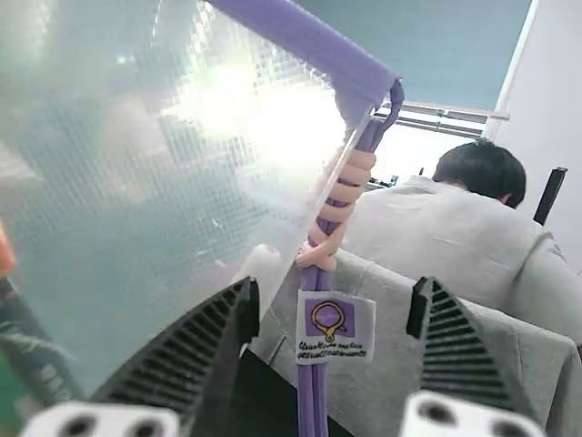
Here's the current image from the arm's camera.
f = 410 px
* **the spot at pixel [384, 177] observed depth:** 3.2m
* **which farther the spot at pixel [536, 53] vs the spot at pixel [435, 92]:** the spot at pixel [435, 92]
* **distance camera to the spot at pixel [558, 78]:** 2.2m
* **the spot at pixel [486, 124] depth value:** 2.5m
* **lens-to-spot at pixel [561, 65] distance:** 2.2m
